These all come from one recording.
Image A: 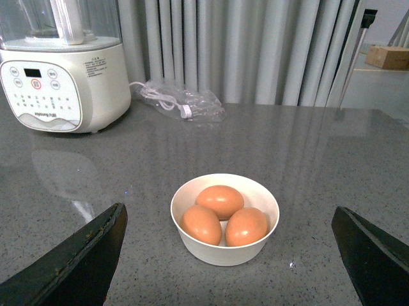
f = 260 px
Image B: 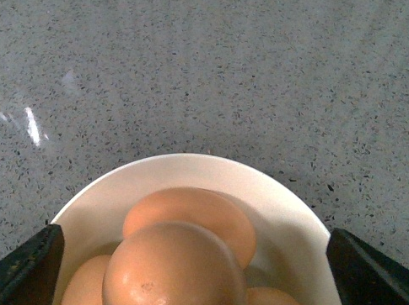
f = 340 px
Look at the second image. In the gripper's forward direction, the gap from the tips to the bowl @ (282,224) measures 2.8 centimetres.
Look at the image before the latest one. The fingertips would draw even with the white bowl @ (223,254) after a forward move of 9.1 centimetres.
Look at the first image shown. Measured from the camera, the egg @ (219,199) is 29.3 centimetres away.
